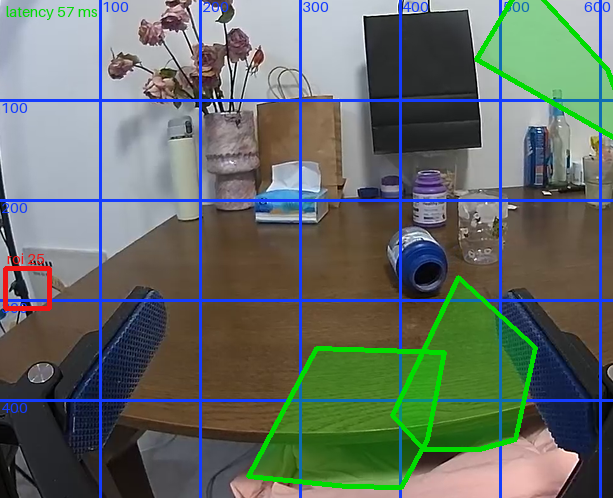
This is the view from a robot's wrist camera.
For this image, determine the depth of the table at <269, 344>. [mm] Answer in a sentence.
From the lens, the table at <269, 344> is about 382 mm away.
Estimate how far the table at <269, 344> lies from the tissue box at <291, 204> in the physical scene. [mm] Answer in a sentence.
Measured in 3D, the distance from the tissue box at <291, 204> to the table at <269, 344> is 431 mm.
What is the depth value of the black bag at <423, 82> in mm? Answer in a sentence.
Measured from the camera, the black bag at <423, 82> is 778 mm away.
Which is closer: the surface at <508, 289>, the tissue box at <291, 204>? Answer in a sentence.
Between the surface at <508, 289> and the tissue box at <291, 204>, the one that comes first in depth is the surface at <508, 289>.
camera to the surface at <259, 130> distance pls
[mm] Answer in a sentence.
Along the camera's viewing axis, the surface at <259, 130> is 941 mm out.
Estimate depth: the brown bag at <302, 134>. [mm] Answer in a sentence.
The z-distance from the camera to the brown bag at <302, 134> is 893 mm.
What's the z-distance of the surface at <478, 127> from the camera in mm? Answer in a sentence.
The depth of the surface at <478, 127> is 784 mm.
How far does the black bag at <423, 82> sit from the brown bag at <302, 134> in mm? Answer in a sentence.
distance from the brown bag at <302, 134> to the black bag at <423, 82> is roughly 307 mm
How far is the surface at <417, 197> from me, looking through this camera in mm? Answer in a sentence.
The image puts the surface at <417, 197> at a depth of 683 mm.
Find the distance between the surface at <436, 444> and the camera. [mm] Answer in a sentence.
In camera coordinates, the surface at <436, 444> has a depth of 349 mm.
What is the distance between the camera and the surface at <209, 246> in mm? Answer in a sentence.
Looking through the camera, the surface at <209, 246> is about 692 mm away.
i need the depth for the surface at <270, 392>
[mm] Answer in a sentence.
The surface at <270, 392> appears at a camera distance of 310 mm.
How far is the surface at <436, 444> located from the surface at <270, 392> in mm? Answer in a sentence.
The actual distance between the surface at <436, 444> and the surface at <270, 392> is close to 182 mm.
